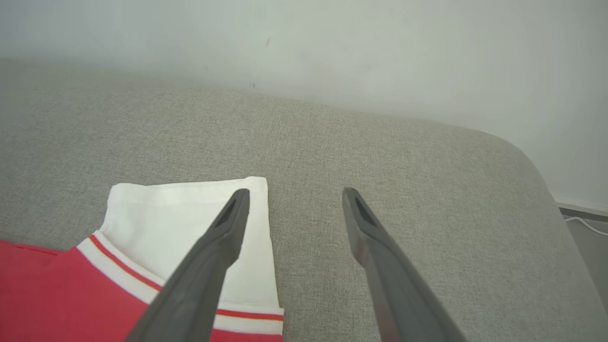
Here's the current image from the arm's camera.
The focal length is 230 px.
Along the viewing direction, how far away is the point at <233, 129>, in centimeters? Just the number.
26.7
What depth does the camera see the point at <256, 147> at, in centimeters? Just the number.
25.3
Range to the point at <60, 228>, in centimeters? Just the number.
18.1
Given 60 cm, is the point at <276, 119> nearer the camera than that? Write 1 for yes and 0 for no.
1
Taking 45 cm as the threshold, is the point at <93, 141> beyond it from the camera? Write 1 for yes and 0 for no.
0
